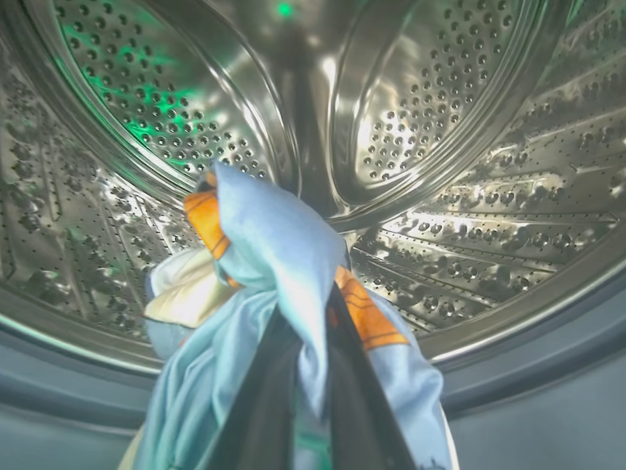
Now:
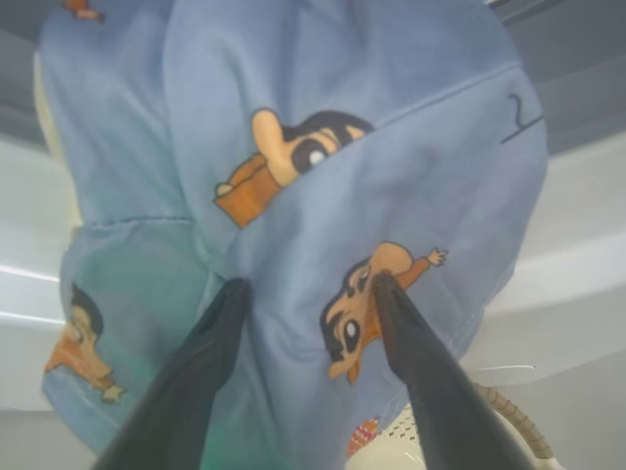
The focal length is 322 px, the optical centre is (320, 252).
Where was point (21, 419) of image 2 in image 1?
out of view
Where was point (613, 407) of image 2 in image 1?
out of view
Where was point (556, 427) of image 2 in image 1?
out of view
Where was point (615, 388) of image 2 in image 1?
out of view
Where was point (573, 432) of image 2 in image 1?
out of view
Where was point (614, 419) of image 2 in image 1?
out of view
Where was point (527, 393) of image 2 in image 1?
out of view
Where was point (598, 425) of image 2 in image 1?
out of view
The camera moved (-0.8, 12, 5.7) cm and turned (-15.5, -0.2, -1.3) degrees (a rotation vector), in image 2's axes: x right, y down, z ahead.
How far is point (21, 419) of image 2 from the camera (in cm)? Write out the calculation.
In image 1: out of view, so can't triangulate
Depth by eye ≈ 30.1 cm
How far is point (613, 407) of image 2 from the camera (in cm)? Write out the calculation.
In image 1: out of view, so can't triangulate
Depth by eye ≈ 38.2 cm
